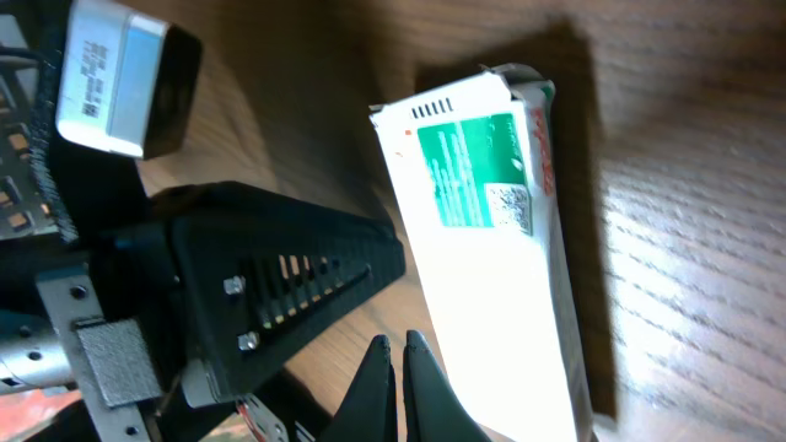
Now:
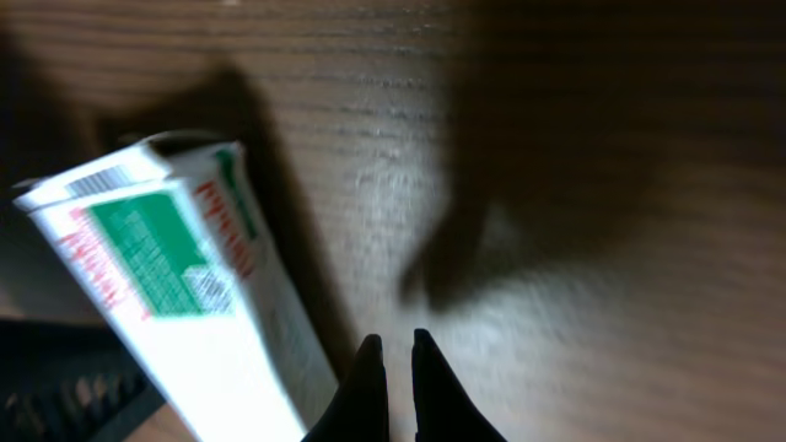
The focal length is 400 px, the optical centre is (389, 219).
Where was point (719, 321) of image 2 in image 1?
out of view
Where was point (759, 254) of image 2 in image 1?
out of view
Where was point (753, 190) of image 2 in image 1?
out of view
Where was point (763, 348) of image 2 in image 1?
out of view
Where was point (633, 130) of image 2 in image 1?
out of view
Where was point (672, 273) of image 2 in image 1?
out of view
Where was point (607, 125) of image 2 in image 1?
out of view
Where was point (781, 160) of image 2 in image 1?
out of view
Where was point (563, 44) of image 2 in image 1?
out of view
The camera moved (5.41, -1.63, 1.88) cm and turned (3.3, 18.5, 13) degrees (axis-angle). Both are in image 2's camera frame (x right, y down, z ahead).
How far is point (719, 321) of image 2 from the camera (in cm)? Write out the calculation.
Match in image 1: out of view, so can't triangulate
Depth ≈ 8.0 cm
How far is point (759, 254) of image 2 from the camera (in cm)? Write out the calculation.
Match in image 1: out of view, so can't triangulate
Depth ≈ 7.2 cm
